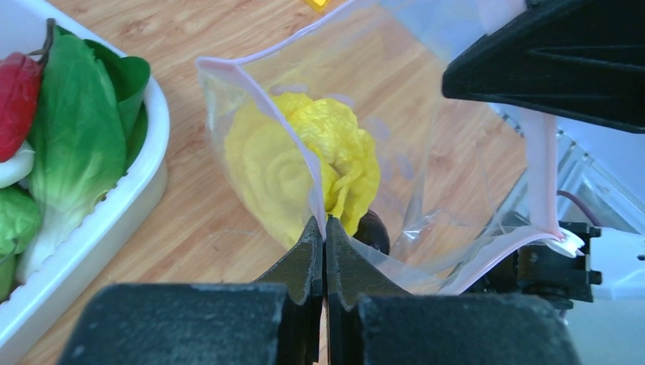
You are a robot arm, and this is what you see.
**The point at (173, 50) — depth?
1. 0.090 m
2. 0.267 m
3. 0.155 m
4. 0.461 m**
4. 0.461 m

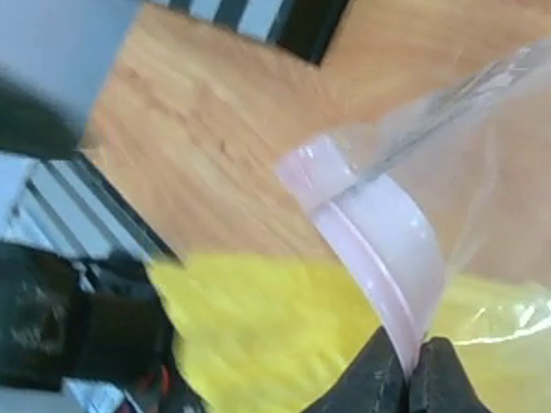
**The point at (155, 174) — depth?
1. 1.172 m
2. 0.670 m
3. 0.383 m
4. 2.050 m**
2. 0.670 m

